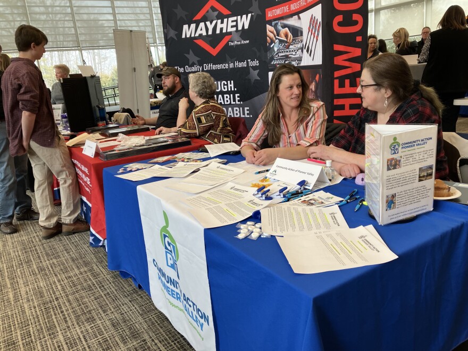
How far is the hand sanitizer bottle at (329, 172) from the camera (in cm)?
141.9
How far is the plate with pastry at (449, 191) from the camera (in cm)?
110.8
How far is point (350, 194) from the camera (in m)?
1.225
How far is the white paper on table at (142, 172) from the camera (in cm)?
170.2
